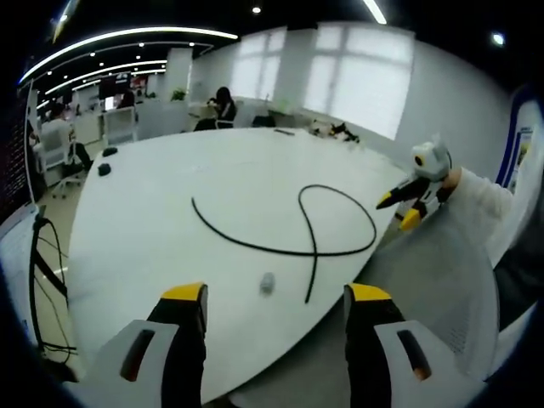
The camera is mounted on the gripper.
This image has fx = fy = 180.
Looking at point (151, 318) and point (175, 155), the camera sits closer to point (151, 318).
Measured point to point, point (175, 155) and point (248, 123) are 1263 mm apart.
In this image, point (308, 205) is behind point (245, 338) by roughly 326 mm.
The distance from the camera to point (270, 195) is 538 mm.
